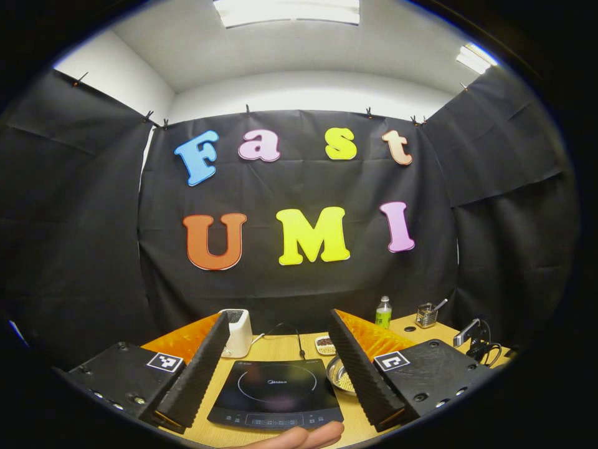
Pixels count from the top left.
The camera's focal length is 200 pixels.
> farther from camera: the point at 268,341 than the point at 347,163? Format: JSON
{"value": false}
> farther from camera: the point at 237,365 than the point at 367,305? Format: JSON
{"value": false}
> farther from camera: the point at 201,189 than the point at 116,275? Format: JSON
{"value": true}
